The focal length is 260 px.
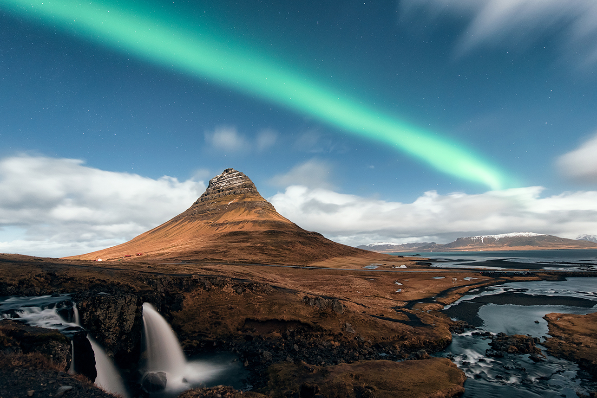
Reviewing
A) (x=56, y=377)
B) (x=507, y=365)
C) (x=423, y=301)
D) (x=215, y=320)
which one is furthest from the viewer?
(x=423, y=301)

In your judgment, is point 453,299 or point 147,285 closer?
point 147,285

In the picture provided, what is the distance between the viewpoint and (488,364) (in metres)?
28.1

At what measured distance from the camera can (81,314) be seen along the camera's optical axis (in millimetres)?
22829

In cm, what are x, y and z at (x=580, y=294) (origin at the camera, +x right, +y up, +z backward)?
(6629, -2298, -6632)

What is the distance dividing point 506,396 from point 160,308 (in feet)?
116

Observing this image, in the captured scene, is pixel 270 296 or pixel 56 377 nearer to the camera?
pixel 56 377

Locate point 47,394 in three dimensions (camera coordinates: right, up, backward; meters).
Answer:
(-13.06, -10.21, -13.21)

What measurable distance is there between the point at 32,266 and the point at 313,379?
1488 inches

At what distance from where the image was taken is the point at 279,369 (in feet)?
76.6

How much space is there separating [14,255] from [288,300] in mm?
45283

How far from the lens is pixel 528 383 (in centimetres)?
2401

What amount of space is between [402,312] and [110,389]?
41.5 metres

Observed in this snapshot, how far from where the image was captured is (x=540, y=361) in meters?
28.4

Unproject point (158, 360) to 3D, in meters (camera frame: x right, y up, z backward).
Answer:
(-13.99, -16.12, -25.76)

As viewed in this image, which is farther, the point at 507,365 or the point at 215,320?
the point at 215,320

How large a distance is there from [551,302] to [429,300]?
2423 centimetres

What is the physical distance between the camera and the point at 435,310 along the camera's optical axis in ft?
167

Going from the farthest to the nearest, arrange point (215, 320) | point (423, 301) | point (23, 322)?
point (423, 301), point (215, 320), point (23, 322)

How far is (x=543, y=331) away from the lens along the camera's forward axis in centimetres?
3817

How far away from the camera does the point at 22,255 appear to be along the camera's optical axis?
42491 millimetres

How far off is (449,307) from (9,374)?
62.5m

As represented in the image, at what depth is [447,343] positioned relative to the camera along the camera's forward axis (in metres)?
33.7
